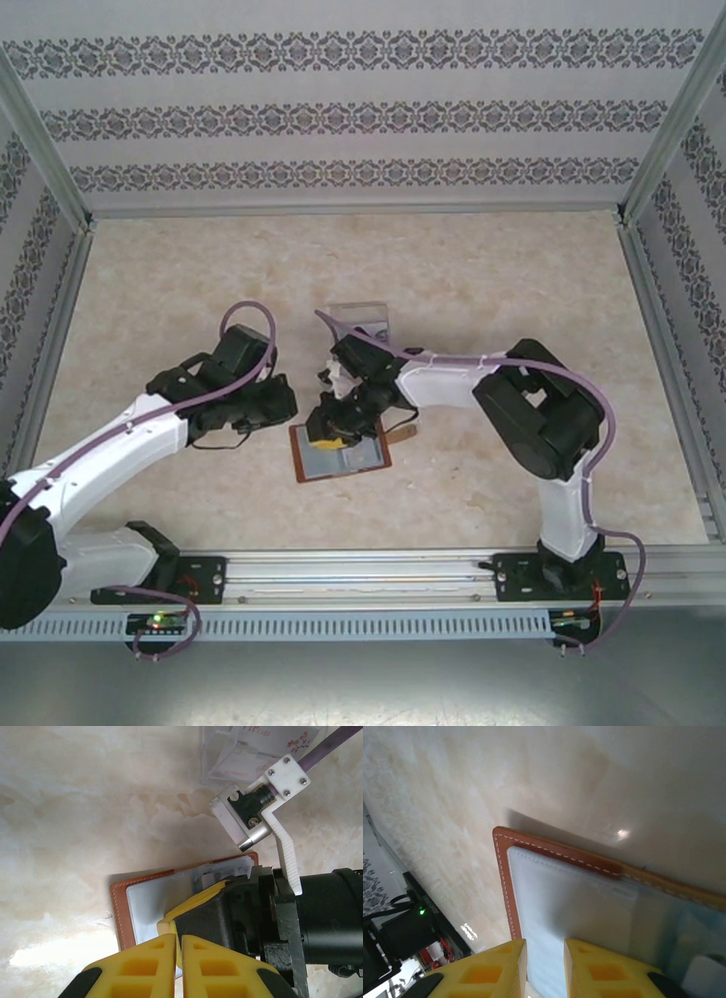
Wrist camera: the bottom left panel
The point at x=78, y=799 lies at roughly 164 millimeters from the camera.
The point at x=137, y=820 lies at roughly 185 millimeters from the camera.
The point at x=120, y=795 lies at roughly 177 millimeters from the camera.
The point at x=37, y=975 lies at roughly 164 millimeters from the camera.
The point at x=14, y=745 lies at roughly 144 millimeters from the camera.
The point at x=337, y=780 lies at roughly 296 millimeters from the camera.
